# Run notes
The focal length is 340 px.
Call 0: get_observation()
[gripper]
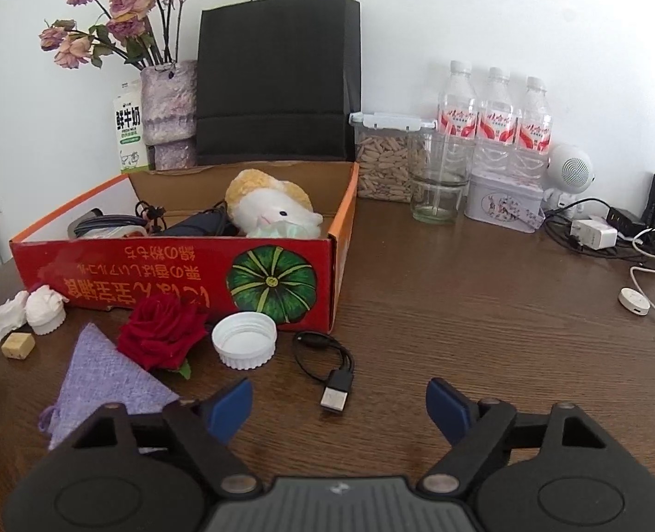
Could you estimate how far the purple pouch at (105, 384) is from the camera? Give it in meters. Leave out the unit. 0.156
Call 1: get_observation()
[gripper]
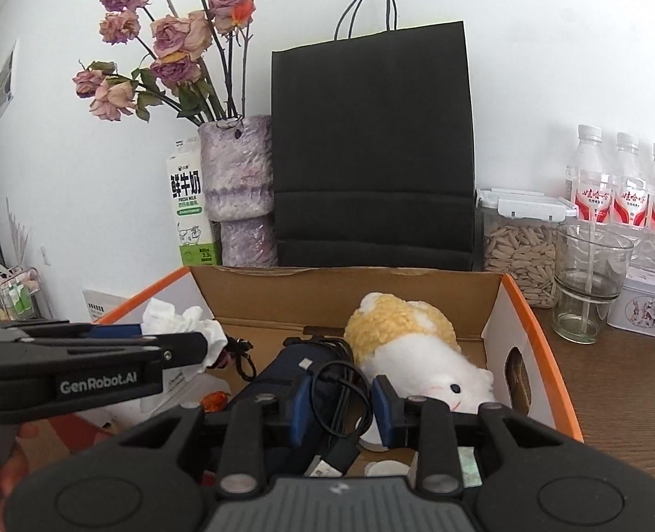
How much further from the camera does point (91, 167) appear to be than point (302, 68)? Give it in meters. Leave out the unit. 0.418
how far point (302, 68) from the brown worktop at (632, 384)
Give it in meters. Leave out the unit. 0.501
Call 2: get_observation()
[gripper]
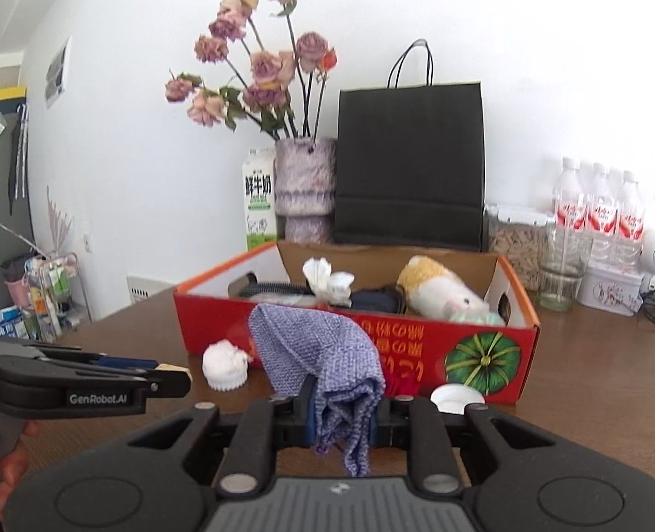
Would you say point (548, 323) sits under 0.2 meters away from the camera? no
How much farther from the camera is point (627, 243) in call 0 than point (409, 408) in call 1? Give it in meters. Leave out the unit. 0.300
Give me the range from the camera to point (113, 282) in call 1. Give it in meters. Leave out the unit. 0.922
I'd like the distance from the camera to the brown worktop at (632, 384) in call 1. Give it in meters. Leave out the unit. 0.202
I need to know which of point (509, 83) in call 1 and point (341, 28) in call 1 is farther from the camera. point (341, 28) in call 1
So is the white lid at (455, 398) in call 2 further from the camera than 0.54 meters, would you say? no
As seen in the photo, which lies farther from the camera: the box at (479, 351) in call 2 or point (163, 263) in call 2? point (163, 263) in call 2
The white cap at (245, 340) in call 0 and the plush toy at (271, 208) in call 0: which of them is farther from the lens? plush toy
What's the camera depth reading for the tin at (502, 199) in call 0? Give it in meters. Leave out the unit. 0.412
